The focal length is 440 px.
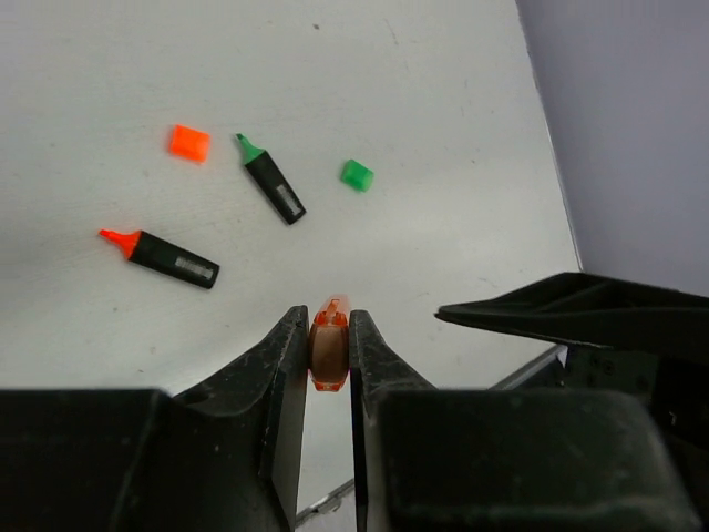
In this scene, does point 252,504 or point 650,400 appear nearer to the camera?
point 252,504

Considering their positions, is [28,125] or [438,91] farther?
[438,91]

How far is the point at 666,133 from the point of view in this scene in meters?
0.620

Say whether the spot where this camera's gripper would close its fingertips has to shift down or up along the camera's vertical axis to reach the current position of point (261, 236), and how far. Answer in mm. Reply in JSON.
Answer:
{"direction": "up", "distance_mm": 50}

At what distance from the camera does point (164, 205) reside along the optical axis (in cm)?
38.1

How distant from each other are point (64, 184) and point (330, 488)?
376mm

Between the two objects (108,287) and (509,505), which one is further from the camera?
(108,287)

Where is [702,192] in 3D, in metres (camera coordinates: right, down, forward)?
(0.504, -0.110, 0.607)

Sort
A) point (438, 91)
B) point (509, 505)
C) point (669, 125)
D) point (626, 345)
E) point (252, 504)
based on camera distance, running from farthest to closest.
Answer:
1. point (669, 125)
2. point (438, 91)
3. point (626, 345)
4. point (252, 504)
5. point (509, 505)

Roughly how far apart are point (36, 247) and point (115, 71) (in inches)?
6.37

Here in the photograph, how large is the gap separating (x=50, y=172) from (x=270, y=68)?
0.751 feet

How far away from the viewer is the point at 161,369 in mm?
371

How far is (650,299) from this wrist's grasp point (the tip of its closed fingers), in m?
0.133

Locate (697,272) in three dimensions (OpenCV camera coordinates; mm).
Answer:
(523, 3, 640)

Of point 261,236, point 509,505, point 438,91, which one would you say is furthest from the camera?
point 438,91

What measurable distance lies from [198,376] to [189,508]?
0.367 meters

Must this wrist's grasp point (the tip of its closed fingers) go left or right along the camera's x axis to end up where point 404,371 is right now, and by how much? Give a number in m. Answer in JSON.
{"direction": "right", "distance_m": 0.018}

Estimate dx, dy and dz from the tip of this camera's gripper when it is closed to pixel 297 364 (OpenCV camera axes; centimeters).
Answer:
(-0.7, 0.6, -4.3)

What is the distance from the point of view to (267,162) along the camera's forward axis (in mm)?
419

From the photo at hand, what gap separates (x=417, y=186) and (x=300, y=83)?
184 millimetres

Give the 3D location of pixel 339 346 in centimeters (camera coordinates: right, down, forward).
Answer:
(-0.2, 2.3, 13.4)

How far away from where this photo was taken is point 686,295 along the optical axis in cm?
16.5

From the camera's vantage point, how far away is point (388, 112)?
1.715 ft

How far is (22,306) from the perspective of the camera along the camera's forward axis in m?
0.323

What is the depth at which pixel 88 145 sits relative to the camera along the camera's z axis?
1.155ft

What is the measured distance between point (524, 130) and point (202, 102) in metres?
0.488

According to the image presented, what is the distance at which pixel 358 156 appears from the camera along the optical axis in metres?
0.495
